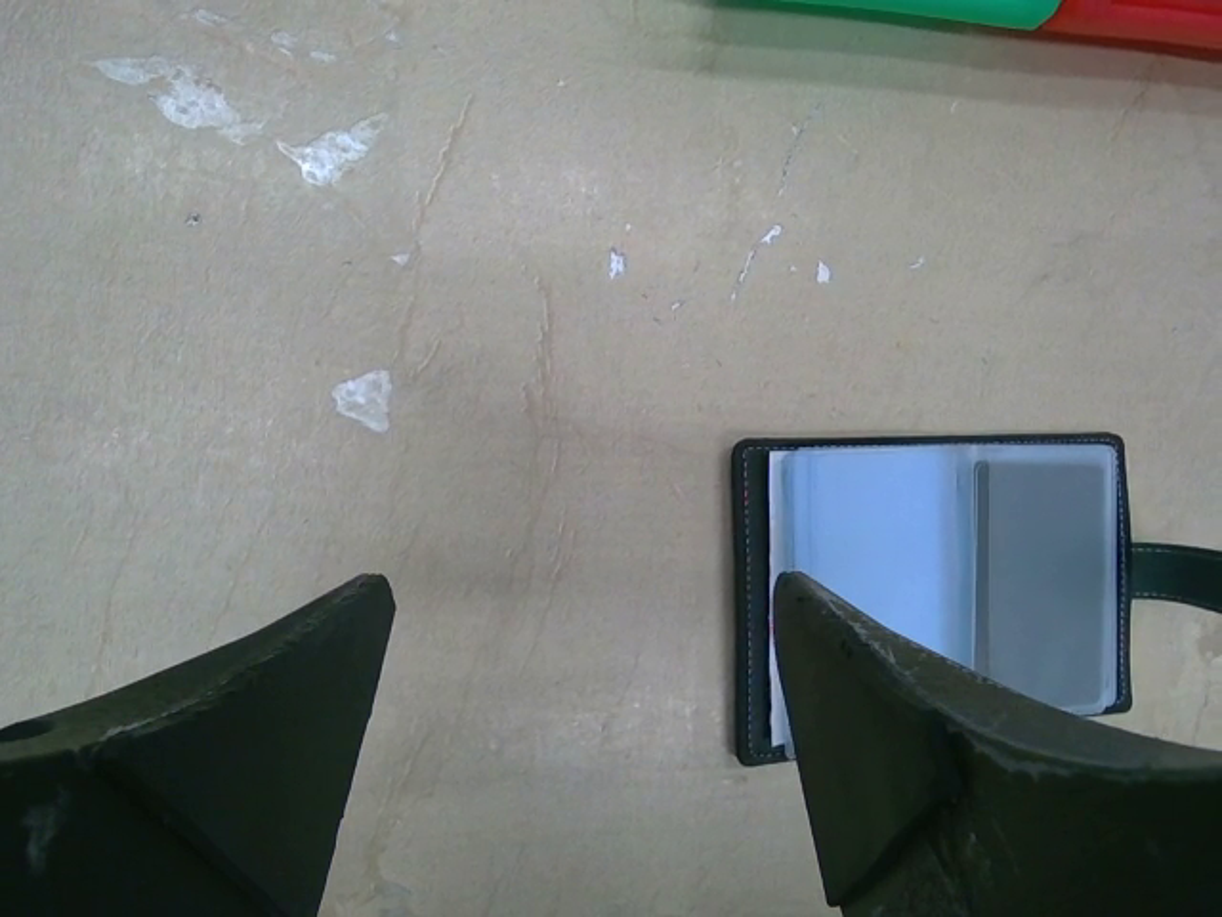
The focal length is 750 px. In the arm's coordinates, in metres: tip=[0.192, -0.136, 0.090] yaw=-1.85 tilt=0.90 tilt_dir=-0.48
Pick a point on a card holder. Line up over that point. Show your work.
Card holder: at (948, 520)
Spot straight below the gripper: (528, 558)
Gap right in the image: about 0.139 m
Gap up in the image: about 0.011 m
Image right, in the arm's axes = (cos(yaw), sin(yaw)) = (cos(-1.85), sin(-1.85)) = (-0.276, -0.961)
Image up, in the arm's axes = (-sin(yaw), cos(yaw)) = (0.961, -0.276)
Move = gap right * image right + gap up * image up = 0.139 * (-0.276, -0.961) + 0.011 * (0.961, -0.276) = (-0.028, -0.137) m
Goal = tip + move = (0.192, -0.136) + (-0.028, -0.137) = (0.164, -0.273) m
Length of the move = sqrt((-0.028)^2 + (-0.137)^2) = 0.140 m
Lined up to begin with (within 0.02 m)? 0.140 >= 0.02, so no
